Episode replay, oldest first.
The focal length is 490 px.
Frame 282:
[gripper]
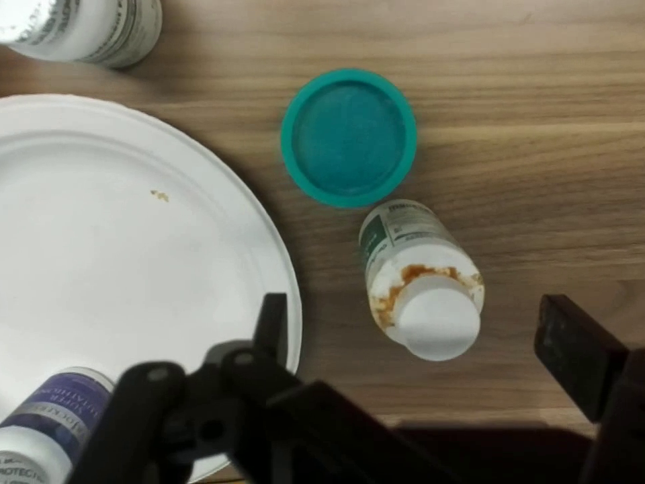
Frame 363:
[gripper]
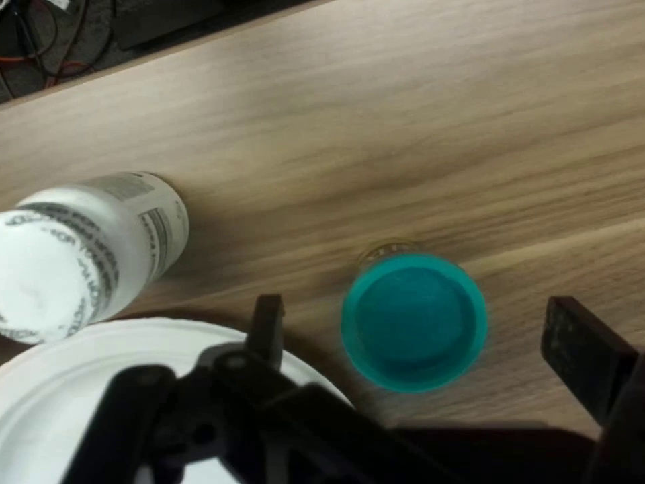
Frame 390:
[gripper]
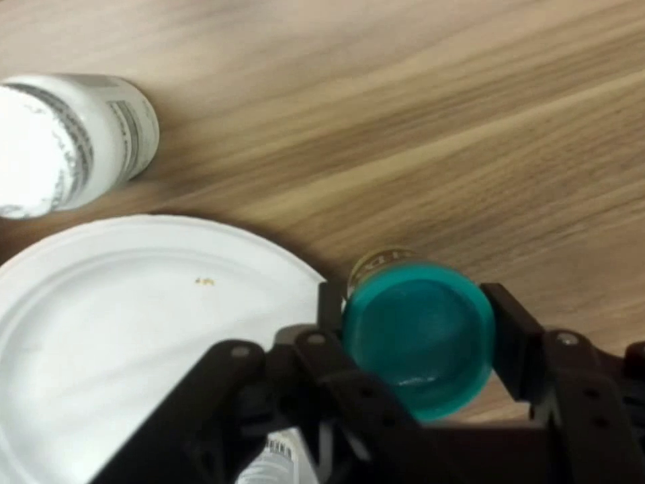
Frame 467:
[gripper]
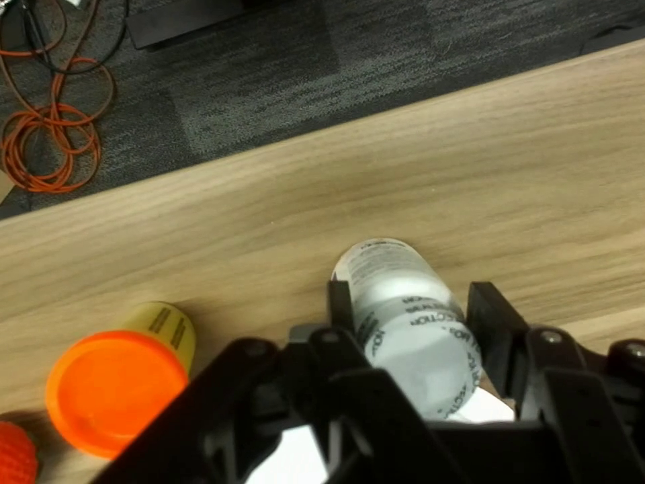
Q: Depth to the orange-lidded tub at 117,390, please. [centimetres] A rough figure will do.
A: 18 cm.
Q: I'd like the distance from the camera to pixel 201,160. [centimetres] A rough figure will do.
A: 129 cm.
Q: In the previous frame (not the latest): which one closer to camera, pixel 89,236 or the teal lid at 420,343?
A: The teal lid at 420,343.
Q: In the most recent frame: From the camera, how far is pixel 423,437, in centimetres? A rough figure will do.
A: 8 cm.
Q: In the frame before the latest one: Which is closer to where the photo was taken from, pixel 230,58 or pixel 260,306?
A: Pixel 230,58.
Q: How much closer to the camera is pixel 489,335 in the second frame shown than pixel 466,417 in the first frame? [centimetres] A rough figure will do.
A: 5 cm.
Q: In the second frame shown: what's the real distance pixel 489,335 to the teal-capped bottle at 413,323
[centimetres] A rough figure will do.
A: 7 cm.
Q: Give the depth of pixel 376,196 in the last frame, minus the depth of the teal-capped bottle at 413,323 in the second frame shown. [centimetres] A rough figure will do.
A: 5 cm.
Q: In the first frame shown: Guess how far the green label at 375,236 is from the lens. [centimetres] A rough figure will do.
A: 21 cm.
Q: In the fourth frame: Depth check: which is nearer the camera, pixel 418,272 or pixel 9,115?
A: Pixel 418,272.
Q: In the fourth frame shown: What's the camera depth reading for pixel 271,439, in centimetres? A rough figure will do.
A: 12 cm.
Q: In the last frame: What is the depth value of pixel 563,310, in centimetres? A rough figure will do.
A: 24 cm.
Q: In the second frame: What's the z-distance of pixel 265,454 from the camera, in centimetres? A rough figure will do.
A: 10 cm.
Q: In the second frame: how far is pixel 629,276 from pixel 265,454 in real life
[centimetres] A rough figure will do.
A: 20 cm.
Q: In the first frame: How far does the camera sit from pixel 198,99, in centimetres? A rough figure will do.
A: 23 cm.
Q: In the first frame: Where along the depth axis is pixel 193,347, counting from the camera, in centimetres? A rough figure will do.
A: 27 cm.
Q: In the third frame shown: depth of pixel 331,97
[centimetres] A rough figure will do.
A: 22 cm.
